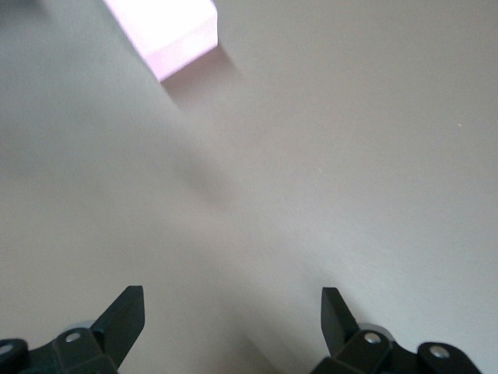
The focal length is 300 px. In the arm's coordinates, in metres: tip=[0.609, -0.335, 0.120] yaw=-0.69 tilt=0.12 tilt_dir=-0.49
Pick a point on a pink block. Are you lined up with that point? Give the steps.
Pink block: at (170, 33)
Where the gripper would land: (225, 247)
Offset right in the image ≈ -0.038 m
Offset up in the image ≈ 0.170 m
Image right, in the arm's axes = (cos(yaw), sin(yaw)) = (cos(-0.69), sin(-0.69)) = (0.771, -0.637)
Image up, in the arm's axes = (-sin(yaw), cos(yaw)) = (0.637, 0.771)
Move = offset right × image right + offset up × image up = -0.038 × (0.771, -0.637) + 0.170 × (0.637, 0.771) = (0.079, 0.155) m
New position = tip + move = (0.609, -0.335) + (0.079, 0.155) = (0.688, -0.180) m
Distance to move = √(0.079² + 0.155²) = 0.174 m
Lined up (within 0.02 m)? 0.174 ≥ 0.02, so no
